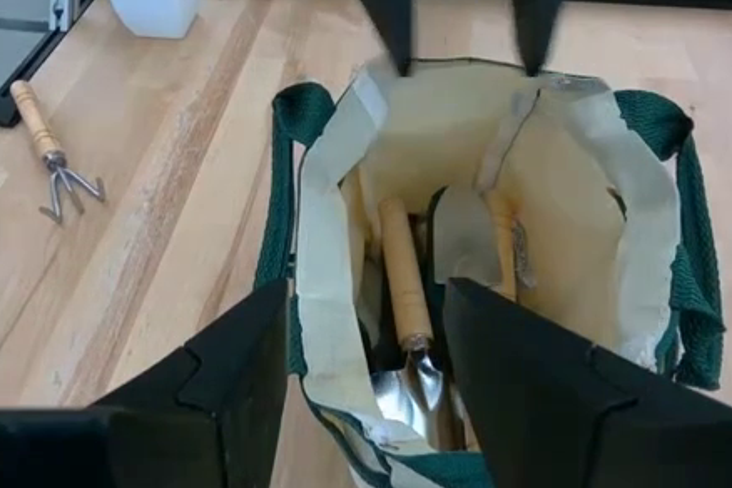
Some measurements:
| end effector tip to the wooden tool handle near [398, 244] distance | 7.6 inches |
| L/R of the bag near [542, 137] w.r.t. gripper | right |
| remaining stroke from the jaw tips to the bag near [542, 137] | 6.1 inches |
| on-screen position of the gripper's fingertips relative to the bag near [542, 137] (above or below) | below |
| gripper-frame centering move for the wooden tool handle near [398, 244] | right 1.4 inches, down 2.7 inches |
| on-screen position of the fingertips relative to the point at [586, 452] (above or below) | above |
